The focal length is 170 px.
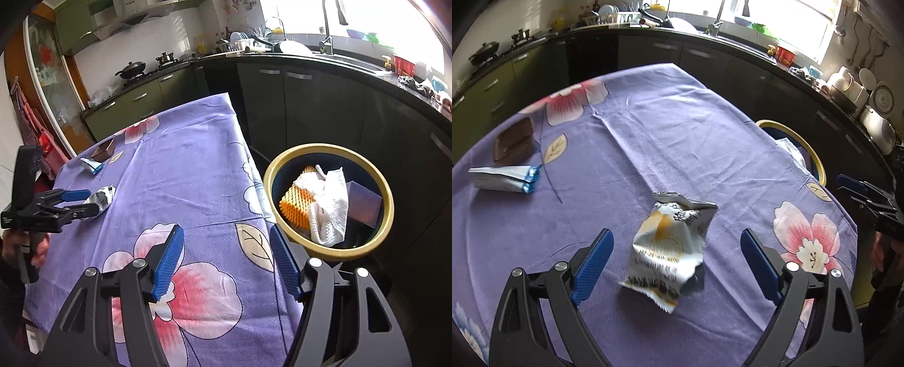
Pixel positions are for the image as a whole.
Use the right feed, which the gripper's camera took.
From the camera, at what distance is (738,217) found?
0.165 m

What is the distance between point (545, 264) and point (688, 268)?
0.121m

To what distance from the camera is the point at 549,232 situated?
122mm

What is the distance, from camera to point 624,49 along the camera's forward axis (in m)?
0.705

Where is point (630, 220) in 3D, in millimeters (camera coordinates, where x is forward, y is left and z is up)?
(145, 40, -31)

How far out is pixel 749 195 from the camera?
184 millimetres

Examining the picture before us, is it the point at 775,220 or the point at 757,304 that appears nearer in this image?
the point at 757,304

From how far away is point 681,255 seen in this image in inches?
4.22

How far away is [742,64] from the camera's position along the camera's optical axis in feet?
1.780

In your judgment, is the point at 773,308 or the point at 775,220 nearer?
the point at 773,308

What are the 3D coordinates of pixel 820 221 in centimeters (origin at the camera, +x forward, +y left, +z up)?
(18.0, -20.4, -5.2)

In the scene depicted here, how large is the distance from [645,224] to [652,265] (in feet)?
0.100

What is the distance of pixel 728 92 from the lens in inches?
26.29

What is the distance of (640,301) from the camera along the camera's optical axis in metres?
0.108

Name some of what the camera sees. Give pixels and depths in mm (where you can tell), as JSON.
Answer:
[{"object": "purple flowered tablecloth", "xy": [678, 135], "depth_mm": 220}, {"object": "brown tray", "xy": [513, 140]}, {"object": "crumpled snack wrapper", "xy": [671, 251], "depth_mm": 108}]

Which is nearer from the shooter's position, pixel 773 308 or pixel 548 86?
pixel 773 308

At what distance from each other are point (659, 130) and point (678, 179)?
81mm

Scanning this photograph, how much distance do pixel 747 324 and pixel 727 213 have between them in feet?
0.366
